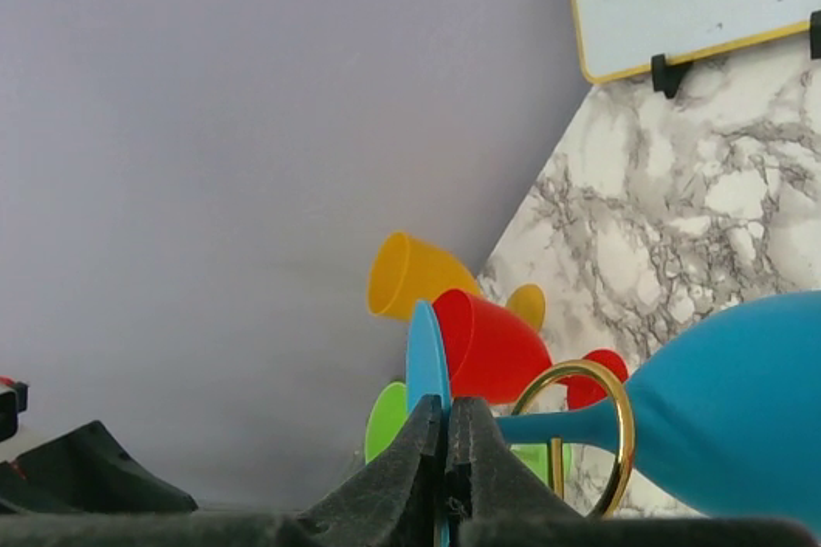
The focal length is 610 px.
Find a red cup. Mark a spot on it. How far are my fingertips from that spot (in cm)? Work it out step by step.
Where the fingertips would meet: pixel (451, 403), depth ≈ 14.9 cm
Red cup: pixel (496, 355), depth ≈ 44.2 cm
Ahead = object depth − fingertip depth = 44.2 − 14.9 = 29.3 cm
Right of the fingertips ≈ 1.9 cm
Down from the fingertips ≈ 0.2 cm
Total distance = √(ahead² + right² + down²) = √(29.3² + 1.9² + 0.2²) = 29.4 cm
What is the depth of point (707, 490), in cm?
16.9
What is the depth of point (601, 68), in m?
0.604
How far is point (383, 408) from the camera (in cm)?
52.7
